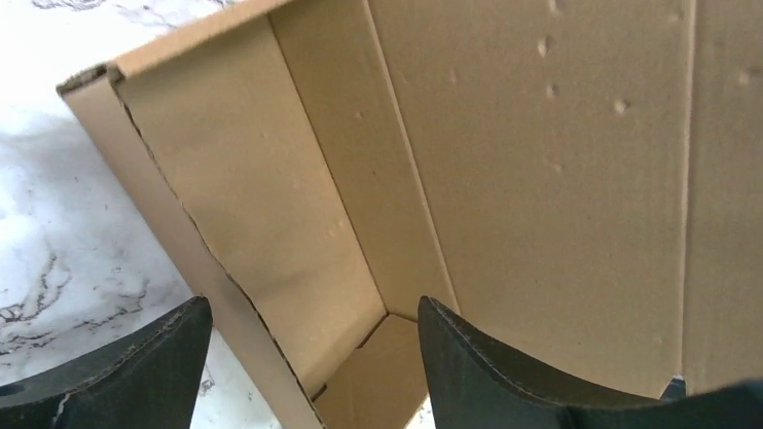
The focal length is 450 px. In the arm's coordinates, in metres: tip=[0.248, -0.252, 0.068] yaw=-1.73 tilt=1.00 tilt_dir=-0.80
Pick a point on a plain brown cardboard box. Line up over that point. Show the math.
Plain brown cardboard box: at (492, 154)
Going straight down, the gripper lands at: (226, 281)
Error right in the image ≈ 0.050 m
Error up in the image ≈ 0.051 m
Image right, in the arm's axes = (cos(yaw), sin(yaw)) = (cos(-1.73), sin(-1.73)) = (-0.159, -0.987)
Image up, in the arm's axes = (-sin(yaw), cos(yaw)) = (0.987, -0.159)
Move = error right · image right + error up · image up = 0.050 · (-0.159, -0.987) + 0.051 · (0.987, -0.159) = (0.042, -0.057) m
New position = tip + move = (0.248, -0.252) + (0.042, -0.057) = (0.290, -0.309) m
Length of the move = √(0.042² + (-0.057)²) = 0.071 m
Lined up to begin with (within 0.02 m)? 0.071 ≥ 0.02, so no
